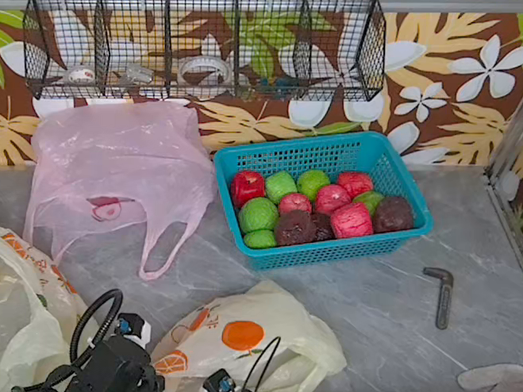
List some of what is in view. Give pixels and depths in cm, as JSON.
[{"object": "green bumpy fruit toy", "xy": [280, 185], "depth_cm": 111.9}, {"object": "pink plastic bag", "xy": [159, 157], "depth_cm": 109.6}, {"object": "dark purple fruit toy", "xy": [297, 226], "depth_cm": 99.3}, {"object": "red apple", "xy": [245, 184], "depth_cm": 111.2}, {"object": "pink red fruit toy", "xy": [294, 201], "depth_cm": 108.9}, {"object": "green apple toy", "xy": [310, 182], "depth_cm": 113.3}]
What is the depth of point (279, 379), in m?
0.892
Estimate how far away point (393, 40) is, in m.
1.030
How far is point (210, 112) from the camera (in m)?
1.155
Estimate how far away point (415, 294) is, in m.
1.044
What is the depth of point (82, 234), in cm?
110.9
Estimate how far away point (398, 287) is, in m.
1.055
